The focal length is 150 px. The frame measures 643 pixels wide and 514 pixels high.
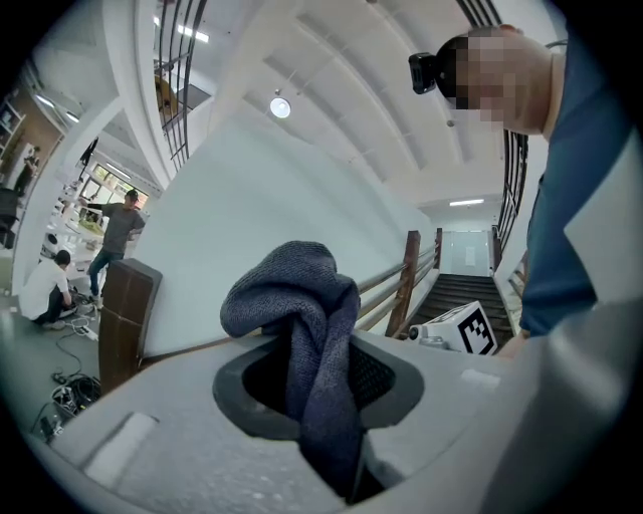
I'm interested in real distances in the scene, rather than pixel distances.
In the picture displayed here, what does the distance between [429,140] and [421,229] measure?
9.924 feet

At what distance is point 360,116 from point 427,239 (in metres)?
3.492

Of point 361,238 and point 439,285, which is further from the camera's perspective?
point 439,285

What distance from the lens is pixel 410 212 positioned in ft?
6.253

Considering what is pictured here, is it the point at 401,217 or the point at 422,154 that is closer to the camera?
the point at 401,217

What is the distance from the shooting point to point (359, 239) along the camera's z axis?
111.1cm

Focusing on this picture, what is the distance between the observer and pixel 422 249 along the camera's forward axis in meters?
2.308

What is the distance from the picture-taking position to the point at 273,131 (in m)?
0.659

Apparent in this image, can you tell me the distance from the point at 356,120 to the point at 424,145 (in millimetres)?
2005

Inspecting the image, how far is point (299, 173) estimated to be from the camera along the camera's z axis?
0.777 meters

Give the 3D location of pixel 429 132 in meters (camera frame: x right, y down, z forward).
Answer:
(2.842, -3.221, 2.780)

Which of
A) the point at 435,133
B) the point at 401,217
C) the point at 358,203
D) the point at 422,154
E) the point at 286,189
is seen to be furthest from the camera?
the point at 422,154

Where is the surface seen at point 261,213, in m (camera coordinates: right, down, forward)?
(-0.267, -0.194, 0.657)

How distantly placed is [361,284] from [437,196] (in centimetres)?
444.4

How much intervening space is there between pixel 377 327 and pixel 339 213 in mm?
1100

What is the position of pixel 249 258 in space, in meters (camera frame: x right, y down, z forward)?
(-0.308, 0.013, 0.630)

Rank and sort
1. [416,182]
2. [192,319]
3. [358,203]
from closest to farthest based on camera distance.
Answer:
[192,319] < [358,203] < [416,182]

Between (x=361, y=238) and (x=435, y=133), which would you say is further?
(x=435, y=133)

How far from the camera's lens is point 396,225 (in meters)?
1.557

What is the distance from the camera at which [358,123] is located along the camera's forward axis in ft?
10.784

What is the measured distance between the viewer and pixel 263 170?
2.126 feet

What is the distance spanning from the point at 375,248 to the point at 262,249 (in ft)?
3.106

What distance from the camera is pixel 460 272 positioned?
150.27 inches
